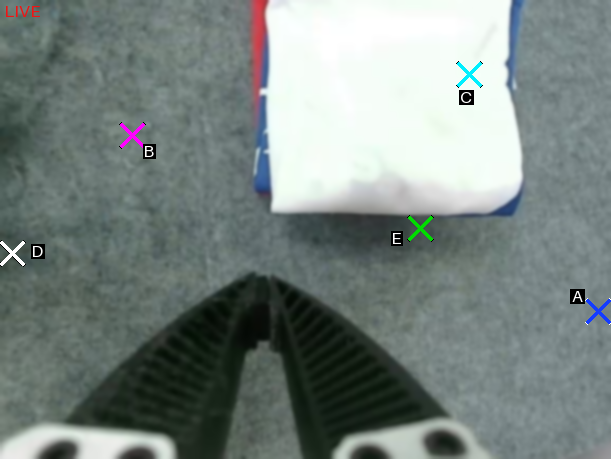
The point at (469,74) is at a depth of 28.7 cm.
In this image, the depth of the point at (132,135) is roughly 28.4 cm.
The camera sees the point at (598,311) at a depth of 39.3 cm.
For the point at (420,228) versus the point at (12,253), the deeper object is the point at (420,228).
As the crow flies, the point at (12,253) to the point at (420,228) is 25.6 cm.
